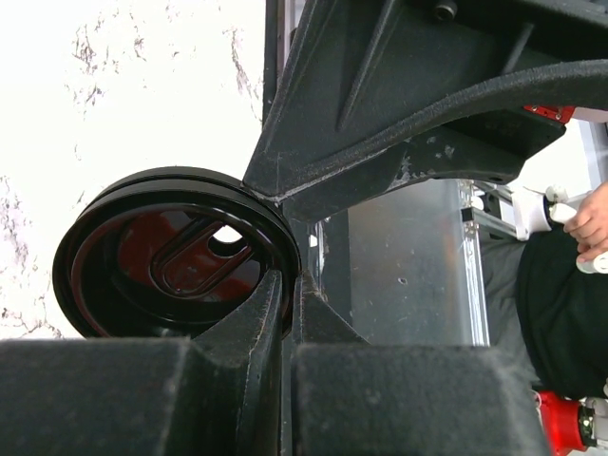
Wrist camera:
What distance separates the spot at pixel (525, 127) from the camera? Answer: 16.4 cm
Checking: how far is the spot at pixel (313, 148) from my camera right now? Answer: 12.0 cm
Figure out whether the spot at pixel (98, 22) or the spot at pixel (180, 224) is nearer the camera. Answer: the spot at pixel (180, 224)
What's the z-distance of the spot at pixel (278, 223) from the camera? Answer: 13.4 cm
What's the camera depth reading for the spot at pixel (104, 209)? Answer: 11.8 cm
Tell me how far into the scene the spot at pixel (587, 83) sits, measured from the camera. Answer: 9.9 cm
